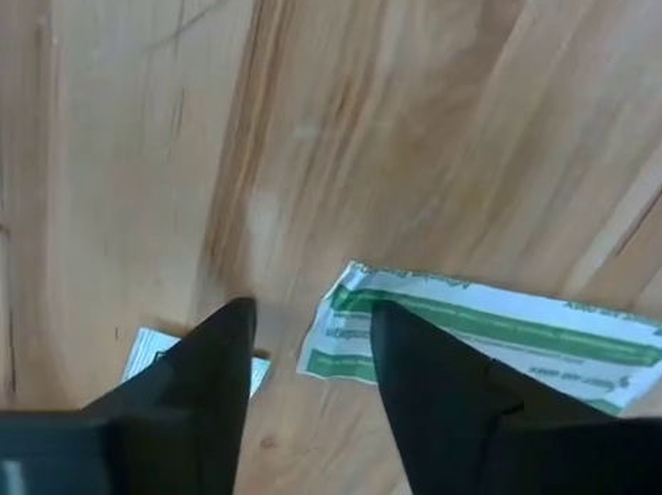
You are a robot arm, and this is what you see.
Question: Find a green-striped strip packet. Give the pixel, then the depth in cm.
Answer: (501, 340), 10 centimeters

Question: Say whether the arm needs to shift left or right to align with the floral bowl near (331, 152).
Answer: not visible

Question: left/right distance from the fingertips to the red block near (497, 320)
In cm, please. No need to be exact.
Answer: no red block in view

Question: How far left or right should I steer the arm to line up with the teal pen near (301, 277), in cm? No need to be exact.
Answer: not found

